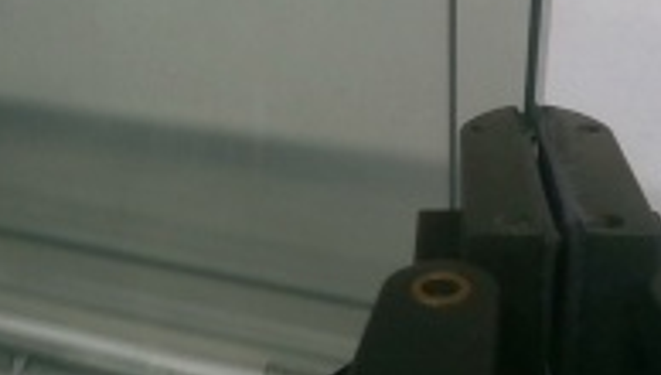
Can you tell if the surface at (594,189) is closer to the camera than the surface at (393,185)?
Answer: yes
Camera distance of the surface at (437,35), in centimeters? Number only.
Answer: 18.1
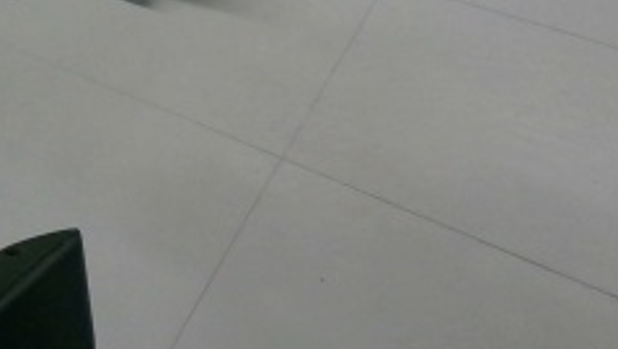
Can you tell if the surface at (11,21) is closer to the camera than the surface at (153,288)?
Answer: no
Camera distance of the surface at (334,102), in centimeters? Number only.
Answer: 22.2
